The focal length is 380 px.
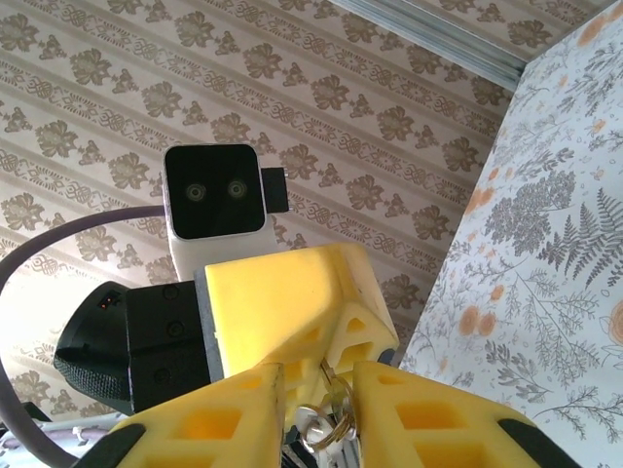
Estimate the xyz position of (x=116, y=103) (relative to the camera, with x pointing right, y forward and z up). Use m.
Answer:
(-0.360, 0.684, 0.236)

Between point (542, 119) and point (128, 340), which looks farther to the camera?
point (542, 119)

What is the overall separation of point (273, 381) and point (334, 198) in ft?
2.08

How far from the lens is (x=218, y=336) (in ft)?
0.31

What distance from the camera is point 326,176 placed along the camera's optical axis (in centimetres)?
70.4

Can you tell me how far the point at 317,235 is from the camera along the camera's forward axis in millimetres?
703

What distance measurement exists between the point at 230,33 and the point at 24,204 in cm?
48.2

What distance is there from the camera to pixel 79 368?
196 mm

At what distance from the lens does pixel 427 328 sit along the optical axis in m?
0.58

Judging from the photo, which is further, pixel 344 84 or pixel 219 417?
pixel 344 84

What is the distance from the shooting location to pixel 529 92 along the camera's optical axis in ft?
1.91

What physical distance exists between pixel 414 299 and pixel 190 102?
55.0 centimetres

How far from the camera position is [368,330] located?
0.10m

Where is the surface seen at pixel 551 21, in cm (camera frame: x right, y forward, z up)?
(37.1, 58.8, 33.1)

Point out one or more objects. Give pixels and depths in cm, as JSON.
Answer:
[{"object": "thin key", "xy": [328, 364], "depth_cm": 9.8}]

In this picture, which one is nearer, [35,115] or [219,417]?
[219,417]

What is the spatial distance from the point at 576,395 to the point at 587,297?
0.265 feet

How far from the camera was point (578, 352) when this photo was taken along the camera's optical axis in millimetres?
303
